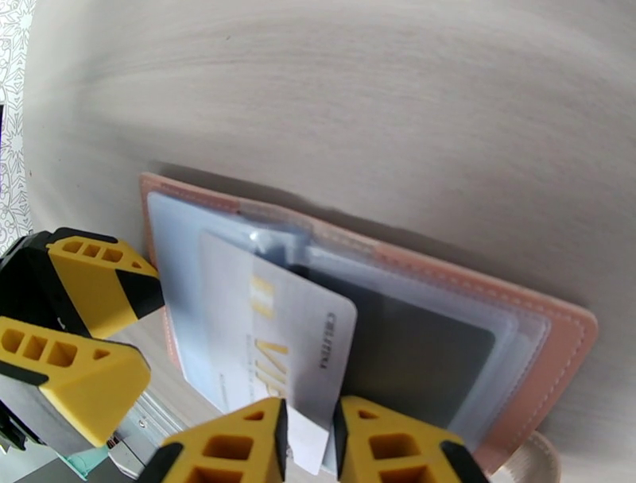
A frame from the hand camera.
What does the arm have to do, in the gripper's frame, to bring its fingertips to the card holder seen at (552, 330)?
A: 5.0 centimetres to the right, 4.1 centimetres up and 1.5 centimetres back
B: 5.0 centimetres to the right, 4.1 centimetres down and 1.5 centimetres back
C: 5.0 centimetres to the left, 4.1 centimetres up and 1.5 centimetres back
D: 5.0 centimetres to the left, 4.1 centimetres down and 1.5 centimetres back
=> A
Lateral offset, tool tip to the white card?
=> 1.2 centimetres to the left
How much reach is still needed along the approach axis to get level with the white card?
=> 1.0 centimetres
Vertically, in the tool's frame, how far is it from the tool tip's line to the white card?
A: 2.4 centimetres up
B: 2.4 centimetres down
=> A
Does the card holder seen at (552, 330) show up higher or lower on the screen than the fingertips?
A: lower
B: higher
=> B
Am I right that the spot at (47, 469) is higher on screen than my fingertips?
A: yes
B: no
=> B
